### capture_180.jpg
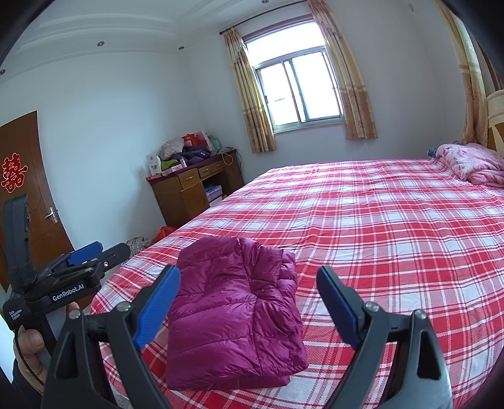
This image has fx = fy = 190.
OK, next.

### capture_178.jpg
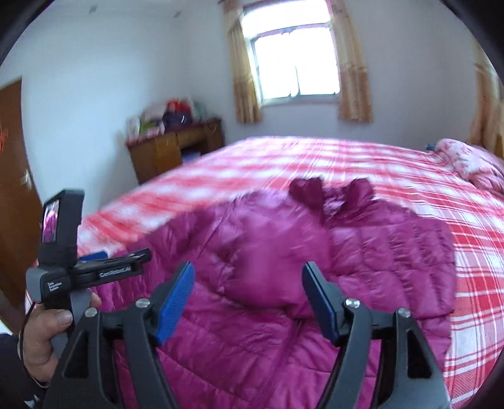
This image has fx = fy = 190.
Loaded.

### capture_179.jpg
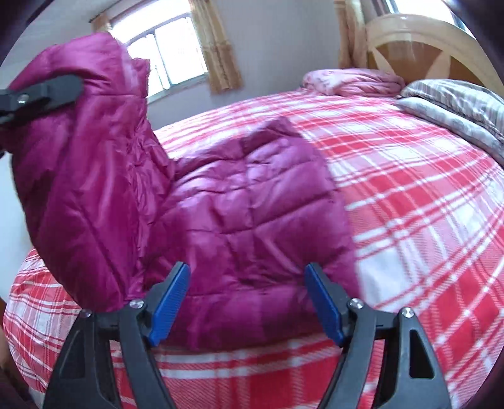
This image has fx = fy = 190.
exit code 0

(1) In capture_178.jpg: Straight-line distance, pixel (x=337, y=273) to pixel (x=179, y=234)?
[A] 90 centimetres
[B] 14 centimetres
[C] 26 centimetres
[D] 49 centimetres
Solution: [C] 26 centimetres
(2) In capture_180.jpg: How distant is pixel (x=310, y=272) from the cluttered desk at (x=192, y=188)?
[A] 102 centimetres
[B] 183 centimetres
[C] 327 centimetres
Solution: [B] 183 centimetres
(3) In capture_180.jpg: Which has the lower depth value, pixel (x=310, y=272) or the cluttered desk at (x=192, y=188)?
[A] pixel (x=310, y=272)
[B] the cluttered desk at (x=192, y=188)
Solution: [A] pixel (x=310, y=272)
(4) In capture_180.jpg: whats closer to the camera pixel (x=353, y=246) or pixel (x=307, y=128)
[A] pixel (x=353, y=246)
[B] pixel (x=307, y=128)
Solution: [A] pixel (x=353, y=246)
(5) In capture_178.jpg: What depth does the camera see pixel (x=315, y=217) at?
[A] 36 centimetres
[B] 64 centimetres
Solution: [A] 36 centimetres
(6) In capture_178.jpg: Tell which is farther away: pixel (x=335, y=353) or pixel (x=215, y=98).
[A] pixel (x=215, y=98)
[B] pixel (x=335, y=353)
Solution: [A] pixel (x=215, y=98)
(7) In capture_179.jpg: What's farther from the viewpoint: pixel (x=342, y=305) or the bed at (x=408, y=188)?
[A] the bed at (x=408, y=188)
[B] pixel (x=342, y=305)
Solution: [A] the bed at (x=408, y=188)
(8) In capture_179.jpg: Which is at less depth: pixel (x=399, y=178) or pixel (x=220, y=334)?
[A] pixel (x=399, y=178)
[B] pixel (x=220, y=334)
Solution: [B] pixel (x=220, y=334)
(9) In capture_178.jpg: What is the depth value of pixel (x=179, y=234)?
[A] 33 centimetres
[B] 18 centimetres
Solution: [A] 33 centimetres
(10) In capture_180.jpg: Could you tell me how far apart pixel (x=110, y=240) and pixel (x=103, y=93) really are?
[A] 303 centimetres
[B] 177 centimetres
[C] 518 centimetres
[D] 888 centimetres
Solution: [B] 177 centimetres
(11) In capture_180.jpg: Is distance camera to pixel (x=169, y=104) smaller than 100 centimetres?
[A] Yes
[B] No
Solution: [B] No
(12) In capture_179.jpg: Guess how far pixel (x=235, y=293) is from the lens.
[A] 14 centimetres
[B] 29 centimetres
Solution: [A] 14 centimetres
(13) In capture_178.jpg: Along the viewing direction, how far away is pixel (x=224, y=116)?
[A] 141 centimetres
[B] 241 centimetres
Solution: [B] 241 centimetres
